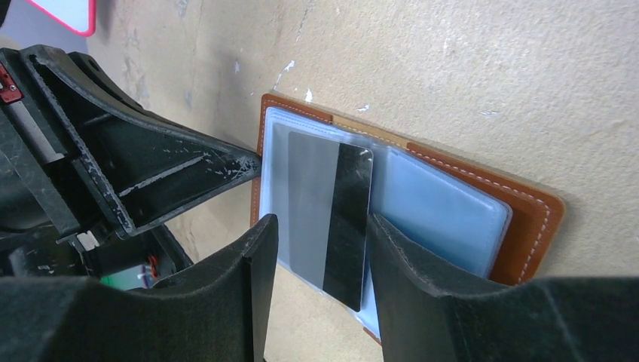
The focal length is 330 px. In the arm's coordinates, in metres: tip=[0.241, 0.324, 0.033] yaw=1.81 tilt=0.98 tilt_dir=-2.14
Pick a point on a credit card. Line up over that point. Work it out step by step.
Credit card: pixel (331, 211)
Going straight down, the gripper lands at: (341, 213)
Error right in the image ≈ -0.007 m
Error up in the image ≈ 0.000 m
Image right, in the arm's axes = (cos(yaw), sin(yaw)) = (cos(1.81), sin(1.81)) = (-0.237, 0.972)
Image up, in the arm's axes = (-sin(yaw), cos(yaw)) = (-0.972, -0.237)
Move = error right · image right + error up · image up = -0.007 · (-0.237, 0.972) + 0.000 · (-0.972, -0.237) = (0.002, -0.007) m
Goal = tip + move = (0.241, 0.324) + (0.002, -0.007) = (0.243, 0.317) m
Length of the move = √(0.002² + (-0.007)²) = 0.007 m
Already lined up (within 0.02 m)? 0.007 < 0.02, so yes
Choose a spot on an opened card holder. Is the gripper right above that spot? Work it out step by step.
Opened card holder: pixel (527, 219)
Going straight down, the gripper lands at: (341, 213)
Error right in the image ≈ 0.076 m
Error up in the image ≈ 0.015 m
Image right, in the arm's axes = (cos(yaw), sin(yaw)) = (cos(1.81), sin(1.81)) = (-0.237, 0.972)
Image up, in the arm's axes = (-sin(yaw), cos(yaw)) = (-0.972, -0.237)
Move = error right · image right + error up · image up = 0.076 · (-0.237, 0.972) + 0.015 · (-0.972, -0.237) = (-0.033, 0.070) m
Goal = tip + move = (0.241, 0.324) + (-0.033, 0.070) = (0.208, 0.394) m
Length of the move = √((-0.033)² + 0.070²) = 0.077 m
Lined up (within 0.02 m)? 0.077 ≥ 0.02, so no
